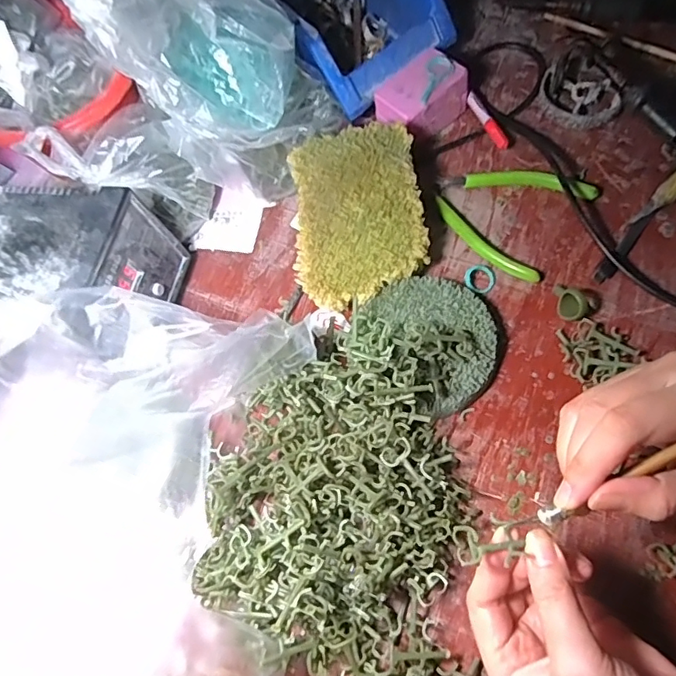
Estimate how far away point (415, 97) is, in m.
0.418
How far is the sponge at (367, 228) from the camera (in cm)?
40.2
